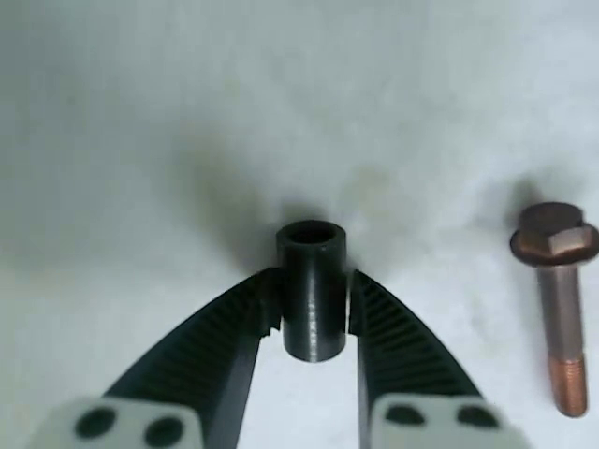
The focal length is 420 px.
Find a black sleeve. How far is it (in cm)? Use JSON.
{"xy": [313, 281], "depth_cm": 12.3}
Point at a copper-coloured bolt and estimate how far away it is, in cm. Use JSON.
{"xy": [560, 309], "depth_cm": 12.6}
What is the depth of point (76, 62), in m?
0.114
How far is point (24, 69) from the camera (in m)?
0.115
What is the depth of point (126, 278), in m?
0.141
